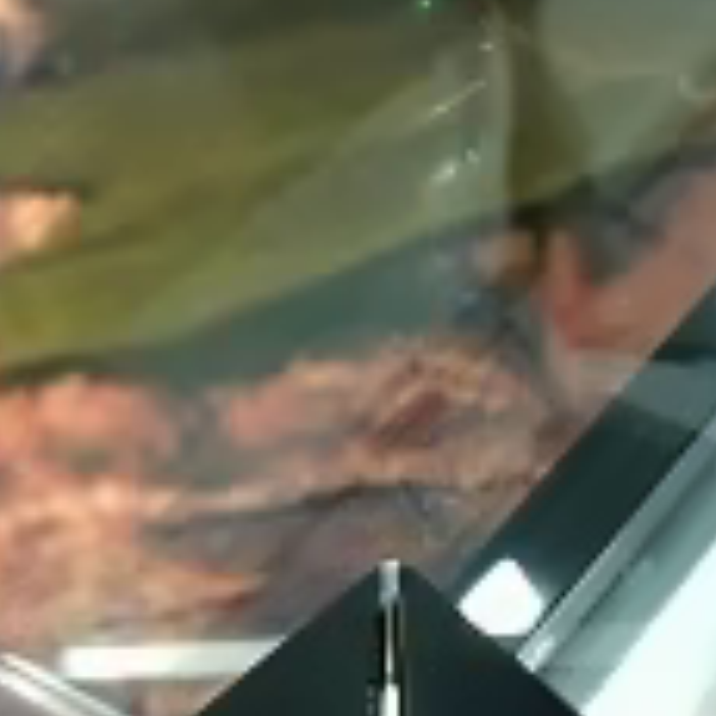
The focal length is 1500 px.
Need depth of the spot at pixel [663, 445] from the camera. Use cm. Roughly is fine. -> 57 cm
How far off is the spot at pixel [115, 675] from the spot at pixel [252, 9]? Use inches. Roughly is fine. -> 8 in
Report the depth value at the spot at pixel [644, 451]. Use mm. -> 569 mm
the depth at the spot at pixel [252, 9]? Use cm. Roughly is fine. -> 44 cm
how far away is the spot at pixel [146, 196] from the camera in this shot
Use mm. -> 423 mm
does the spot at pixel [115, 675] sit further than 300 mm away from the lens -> yes
